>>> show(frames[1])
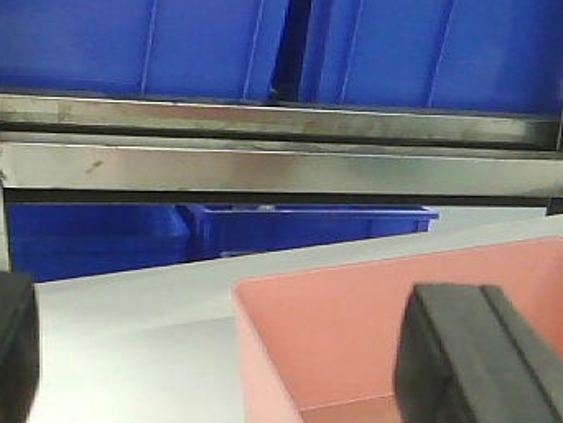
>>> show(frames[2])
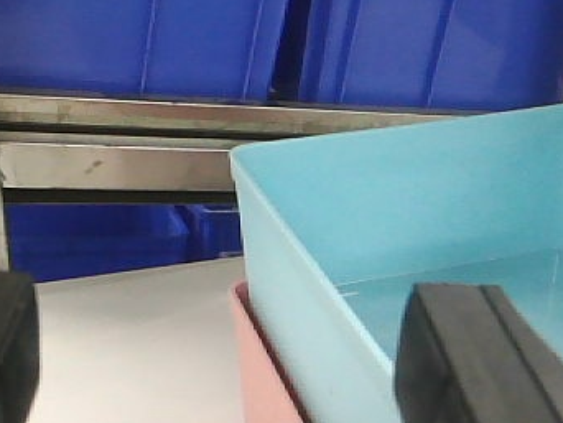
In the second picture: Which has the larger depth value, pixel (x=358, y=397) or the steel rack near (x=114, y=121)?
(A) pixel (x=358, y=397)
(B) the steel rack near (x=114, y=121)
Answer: (B)
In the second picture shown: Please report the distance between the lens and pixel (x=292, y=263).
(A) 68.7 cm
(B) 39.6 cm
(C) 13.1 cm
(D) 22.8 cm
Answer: (B)
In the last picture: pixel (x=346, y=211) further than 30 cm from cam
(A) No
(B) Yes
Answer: (B)
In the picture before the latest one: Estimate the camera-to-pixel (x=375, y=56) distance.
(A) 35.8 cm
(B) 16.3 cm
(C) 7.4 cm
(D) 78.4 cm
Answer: (D)
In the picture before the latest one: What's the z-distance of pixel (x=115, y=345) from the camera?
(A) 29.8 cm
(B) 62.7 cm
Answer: (B)
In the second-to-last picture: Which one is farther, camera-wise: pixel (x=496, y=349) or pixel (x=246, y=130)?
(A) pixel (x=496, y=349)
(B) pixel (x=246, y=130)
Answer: (B)
